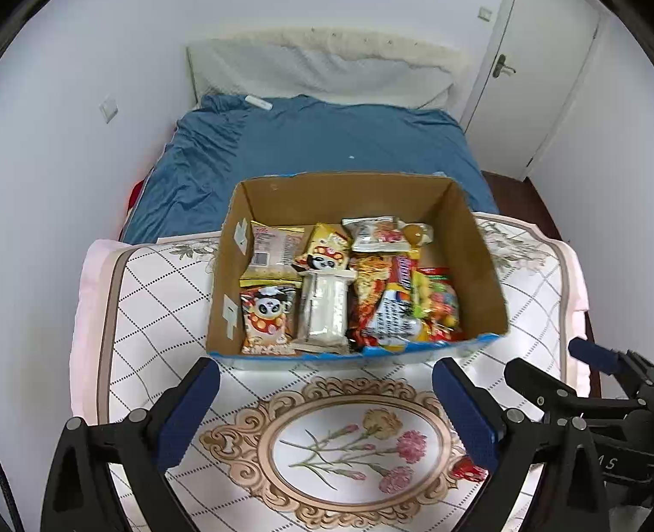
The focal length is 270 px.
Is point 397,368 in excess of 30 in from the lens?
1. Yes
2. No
2.
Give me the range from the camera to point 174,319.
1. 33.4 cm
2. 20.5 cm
1.
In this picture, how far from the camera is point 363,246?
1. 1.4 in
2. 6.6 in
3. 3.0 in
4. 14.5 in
4.
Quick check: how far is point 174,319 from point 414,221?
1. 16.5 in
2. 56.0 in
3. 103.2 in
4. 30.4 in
1.
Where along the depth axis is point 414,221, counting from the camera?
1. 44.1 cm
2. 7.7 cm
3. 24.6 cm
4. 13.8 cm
1.
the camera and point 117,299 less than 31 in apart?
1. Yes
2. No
1.
